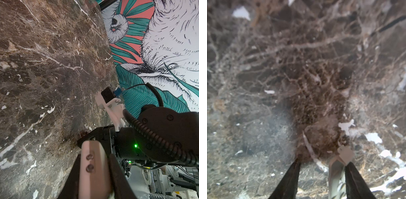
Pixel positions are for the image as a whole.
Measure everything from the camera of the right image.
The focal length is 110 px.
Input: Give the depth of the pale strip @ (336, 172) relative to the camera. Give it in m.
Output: 0.088 m, roughly.
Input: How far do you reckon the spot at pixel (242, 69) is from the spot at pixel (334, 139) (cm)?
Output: I'd say 7.7 cm.
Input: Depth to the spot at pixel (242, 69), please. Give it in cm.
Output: Around 7.4 cm.
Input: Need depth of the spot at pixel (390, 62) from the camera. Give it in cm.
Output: About 6.2 cm.
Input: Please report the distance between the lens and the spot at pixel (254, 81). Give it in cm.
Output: Looks like 7.6 cm.
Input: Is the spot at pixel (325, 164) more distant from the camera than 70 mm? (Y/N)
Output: Y
